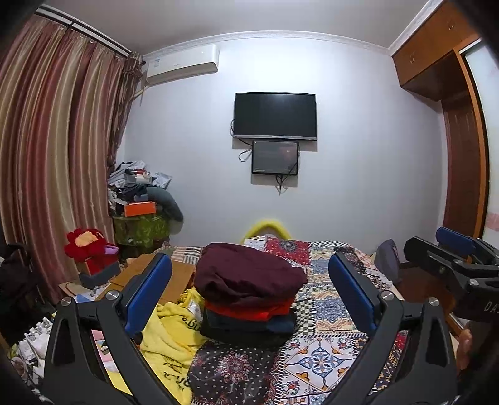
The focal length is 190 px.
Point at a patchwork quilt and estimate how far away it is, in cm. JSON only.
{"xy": [330, 336], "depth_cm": 39.0}
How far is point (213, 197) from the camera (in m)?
1.775
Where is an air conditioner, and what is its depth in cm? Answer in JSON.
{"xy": [181, 63], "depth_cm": 150.5}
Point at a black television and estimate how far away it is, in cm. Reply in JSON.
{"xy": [275, 115], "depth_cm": 153.6}
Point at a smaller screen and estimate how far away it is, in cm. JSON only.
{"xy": [274, 157], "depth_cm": 157.8}
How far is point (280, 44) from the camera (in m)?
1.469
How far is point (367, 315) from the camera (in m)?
0.067
